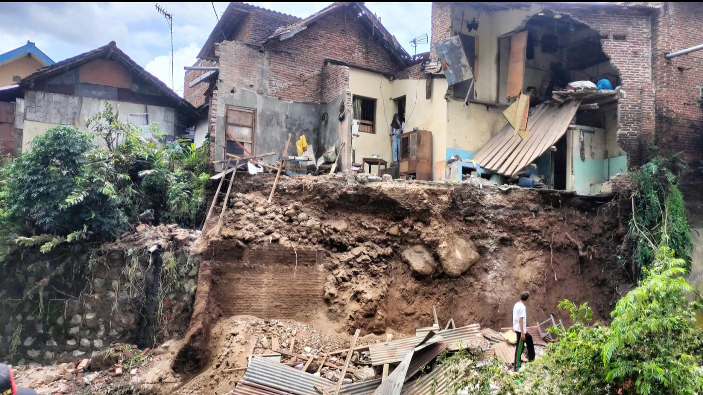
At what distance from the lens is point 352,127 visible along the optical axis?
639 inches

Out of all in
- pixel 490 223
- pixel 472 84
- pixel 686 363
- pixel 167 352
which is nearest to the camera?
pixel 686 363

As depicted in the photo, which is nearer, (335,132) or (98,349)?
(98,349)

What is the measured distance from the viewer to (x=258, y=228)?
11914mm

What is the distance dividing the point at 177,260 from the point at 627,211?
1069cm

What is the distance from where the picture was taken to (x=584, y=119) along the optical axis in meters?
16.7

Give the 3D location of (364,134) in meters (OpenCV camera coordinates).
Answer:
(0.40, -1.88, 17.17)

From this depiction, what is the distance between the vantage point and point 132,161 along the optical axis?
13.3 metres

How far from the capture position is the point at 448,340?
10055mm

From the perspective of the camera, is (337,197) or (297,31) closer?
(337,197)

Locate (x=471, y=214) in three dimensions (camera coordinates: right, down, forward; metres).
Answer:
(2.77, 0.40, 13.30)

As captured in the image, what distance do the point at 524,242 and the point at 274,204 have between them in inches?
235

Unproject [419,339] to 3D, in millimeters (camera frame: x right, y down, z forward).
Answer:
(1156, 2414, 9773)

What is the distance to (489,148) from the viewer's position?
16047 millimetres

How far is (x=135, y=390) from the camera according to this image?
1027 centimetres

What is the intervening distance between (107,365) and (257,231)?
382 cm

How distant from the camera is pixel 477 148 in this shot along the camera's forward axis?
16266mm

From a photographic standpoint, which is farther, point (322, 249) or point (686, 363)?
point (322, 249)

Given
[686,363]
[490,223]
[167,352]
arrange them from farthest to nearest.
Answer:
[490,223] → [167,352] → [686,363]

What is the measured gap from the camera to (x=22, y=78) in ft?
69.9

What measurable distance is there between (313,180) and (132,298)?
4.46m

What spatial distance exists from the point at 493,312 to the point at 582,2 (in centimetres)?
876

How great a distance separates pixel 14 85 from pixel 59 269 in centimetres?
863
